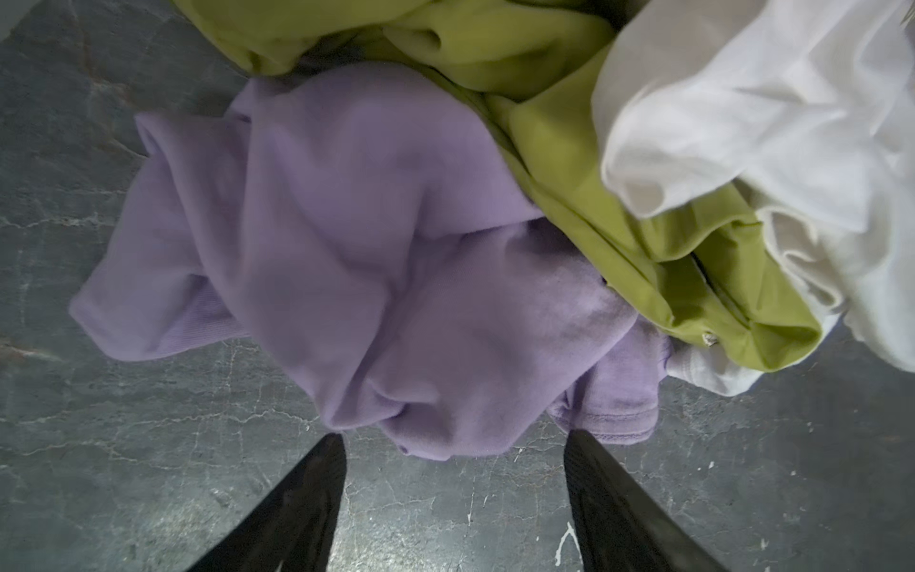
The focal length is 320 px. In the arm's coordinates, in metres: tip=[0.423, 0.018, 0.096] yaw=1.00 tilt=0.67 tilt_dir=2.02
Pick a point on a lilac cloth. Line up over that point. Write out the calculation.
Lilac cloth: at (329, 223)
Spot straight below the gripper: (432, 435)
Error right in the picture ≈ -0.036 m
Error up in the picture ≈ 0.069 m
Picture right, in the arm's axes = (cos(yaw), sin(yaw)) = (cos(1.00), sin(1.00)) = (0.540, 0.841)
Picture up, in the arm's axes = (-sin(yaw), cos(yaw)) = (-0.841, 0.540)
Move = error right * picture right + error up * picture up = -0.036 * (0.540, 0.841) + 0.069 * (-0.841, 0.540) = (-0.077, 0.007) m
New position = tip + move = (0.423, 0.018) + (-0.077, 0.007) = (0.346, 0.025) m
Length of the move = sqrt((-0.077)^2 + 0.007^2) = 0.077 m
Lined up before the move (within 0.02 m)? 0.077 >= 0.02, so no
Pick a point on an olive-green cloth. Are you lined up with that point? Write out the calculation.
Olive-green cloth: at (516, 58)
Spot straight below the gripper: (432, 435)
Error right in the picture ≈ 0.022 m
Error up in the picture ≈ 0.122 m
Picture right, in the arm's axes = (cos(yaw), sin(yaw)) = (cos(1.00), sin(1.00)) = (0.540, 0.841)
Picture up, in the arm's axes = (-sin(yaw), cos(yaw)) = (-0.841, 0.540)
Move = error right * picture right + error up * picture up = 0.022 * (0.540, 0.841) + 0.122 * (-0.841, 0.540) = (-0.091, 0.084) m
New position = tip + move = (0.423, 0.018) + (-0.091, 0.084) = (0.332, 0.102) m
Length of the move = sqrt((-0.091)^2 + 0.084^2) = 0.124 m
Lined up (within 0.02 m)? 0.124 >= 0.02, so no
